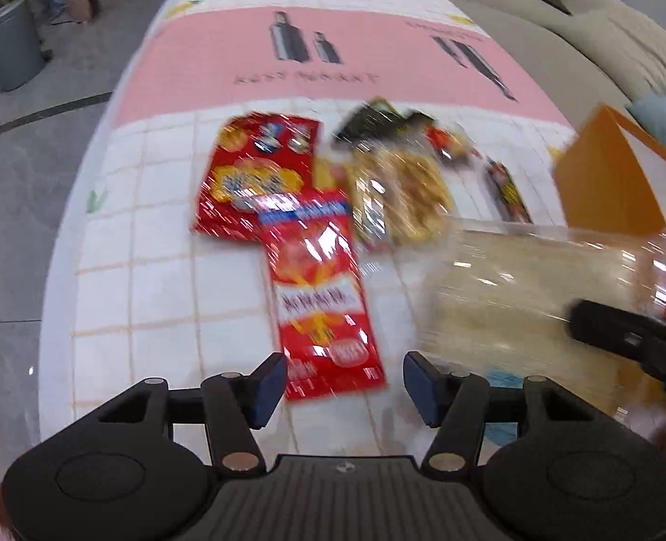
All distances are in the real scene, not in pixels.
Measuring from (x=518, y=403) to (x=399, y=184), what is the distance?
19.6 centimetres

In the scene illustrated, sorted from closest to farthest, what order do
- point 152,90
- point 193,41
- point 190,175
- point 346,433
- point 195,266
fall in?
point 346,433 → point 195,266 → point 190,175 → point 152,90 → point 193,41

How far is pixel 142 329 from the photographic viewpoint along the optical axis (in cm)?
20.2

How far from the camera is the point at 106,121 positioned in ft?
0.974

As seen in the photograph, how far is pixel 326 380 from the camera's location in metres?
0.200

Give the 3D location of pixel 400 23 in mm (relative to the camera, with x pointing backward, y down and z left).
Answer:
(-476, -417, -110)

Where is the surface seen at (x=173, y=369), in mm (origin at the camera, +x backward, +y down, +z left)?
(-194, 60, 98)

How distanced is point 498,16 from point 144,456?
1.035 m

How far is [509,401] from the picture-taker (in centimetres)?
8.4

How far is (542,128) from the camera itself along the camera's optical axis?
15.56 inches

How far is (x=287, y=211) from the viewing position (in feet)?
0.767

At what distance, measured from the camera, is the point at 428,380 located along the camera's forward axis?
0.107 meters

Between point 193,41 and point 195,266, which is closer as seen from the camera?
point 195,266

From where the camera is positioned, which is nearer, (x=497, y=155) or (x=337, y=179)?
(x=337, y=179)

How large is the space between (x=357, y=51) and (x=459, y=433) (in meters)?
0.462

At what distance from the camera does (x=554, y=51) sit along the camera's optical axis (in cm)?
60.5

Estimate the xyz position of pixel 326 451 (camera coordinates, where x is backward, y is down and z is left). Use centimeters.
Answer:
(-18.5, 10.5, 0.4)

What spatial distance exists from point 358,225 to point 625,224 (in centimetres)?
23.0

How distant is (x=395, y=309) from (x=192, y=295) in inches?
5.35

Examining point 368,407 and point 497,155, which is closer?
point 368,407

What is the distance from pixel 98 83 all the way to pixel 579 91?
4.605ft

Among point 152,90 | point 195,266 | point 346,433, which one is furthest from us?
point 152,90

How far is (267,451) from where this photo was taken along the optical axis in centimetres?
18.0
